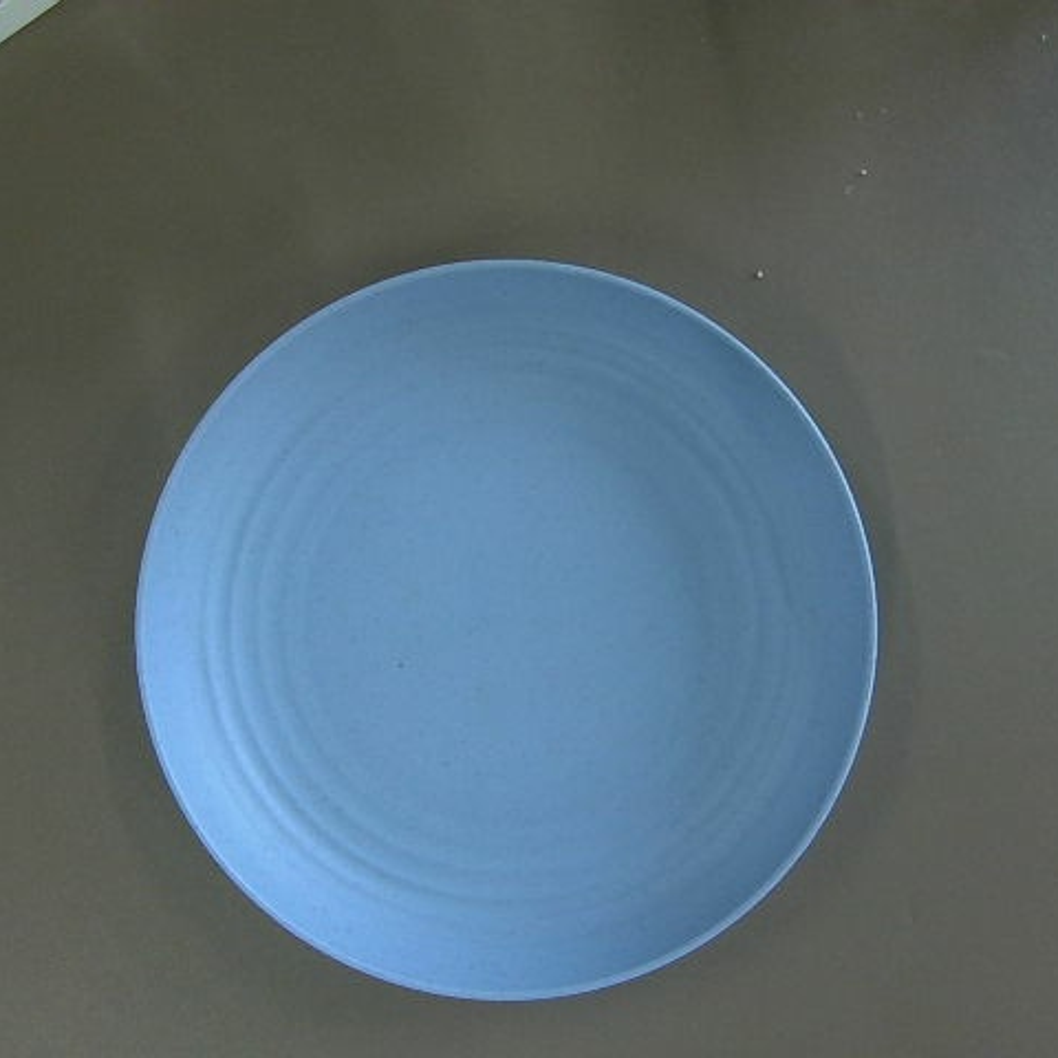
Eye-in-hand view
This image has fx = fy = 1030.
<question>The blue plate at pixel (508, 611): how wide in cm?</question>
<answer>23.1</answer>
<question>distance from camera to the blue plate at pixel (508, 611) in cm?</question>
<answer>33.6</answer>
